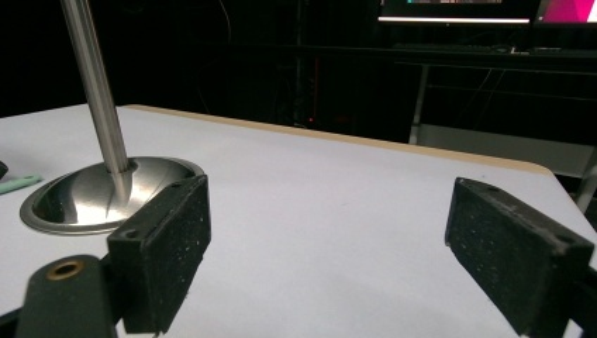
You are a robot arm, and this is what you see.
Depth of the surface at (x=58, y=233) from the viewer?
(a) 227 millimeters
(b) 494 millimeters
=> a
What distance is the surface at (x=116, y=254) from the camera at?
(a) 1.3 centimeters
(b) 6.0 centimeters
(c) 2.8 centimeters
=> b
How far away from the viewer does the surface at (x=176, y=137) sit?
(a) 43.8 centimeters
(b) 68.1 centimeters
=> a
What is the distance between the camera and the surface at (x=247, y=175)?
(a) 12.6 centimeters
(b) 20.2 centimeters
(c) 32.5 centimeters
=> c
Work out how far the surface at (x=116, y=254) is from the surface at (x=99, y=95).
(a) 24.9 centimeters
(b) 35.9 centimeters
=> a
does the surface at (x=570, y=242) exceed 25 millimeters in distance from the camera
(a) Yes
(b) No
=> a
